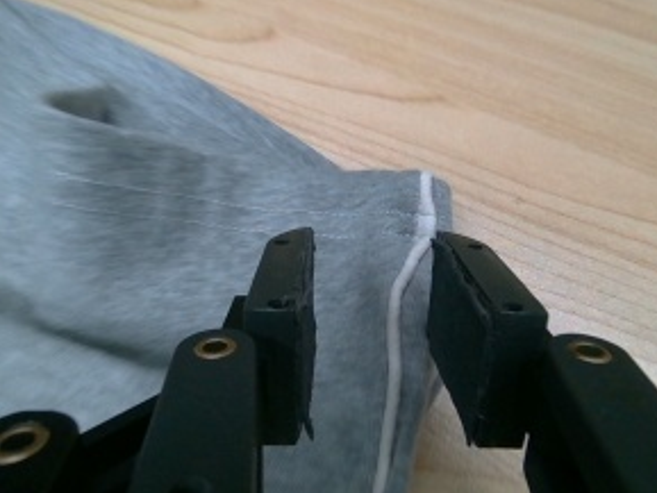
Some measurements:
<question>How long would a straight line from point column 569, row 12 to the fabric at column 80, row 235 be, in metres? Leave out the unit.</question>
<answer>0.177</answer>
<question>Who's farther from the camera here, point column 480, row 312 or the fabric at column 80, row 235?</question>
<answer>fabric at column 80, row 235</answer>
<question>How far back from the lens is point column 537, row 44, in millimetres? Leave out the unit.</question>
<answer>170</answer>
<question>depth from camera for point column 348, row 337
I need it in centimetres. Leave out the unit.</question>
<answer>11.2</answer>
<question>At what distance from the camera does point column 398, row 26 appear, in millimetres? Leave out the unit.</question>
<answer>176</answer>
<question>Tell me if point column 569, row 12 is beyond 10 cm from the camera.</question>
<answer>yes</answer>
